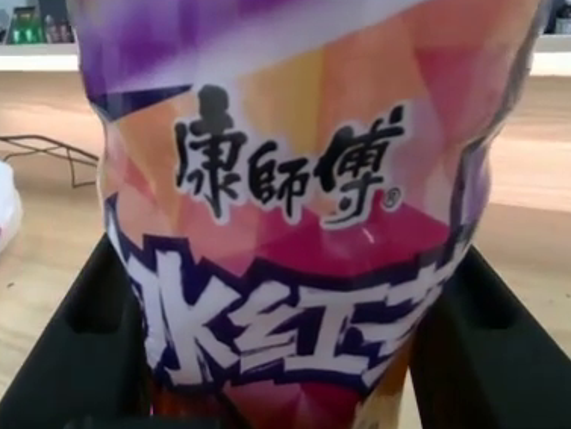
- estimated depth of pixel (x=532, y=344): 8 cm
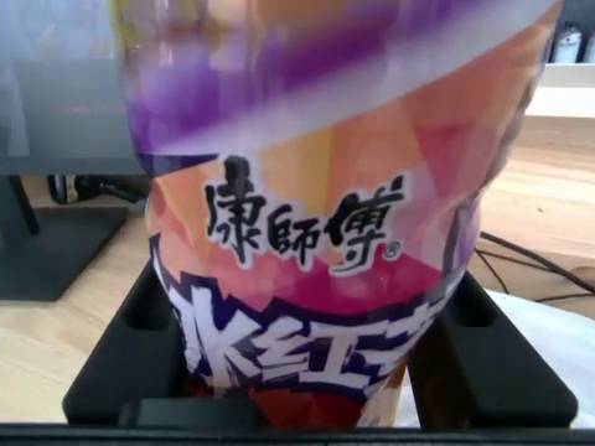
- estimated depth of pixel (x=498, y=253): 40 cm
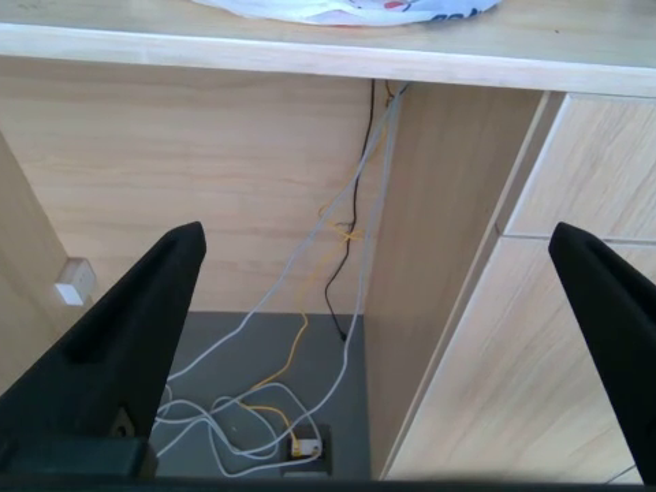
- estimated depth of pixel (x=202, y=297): 124 cm
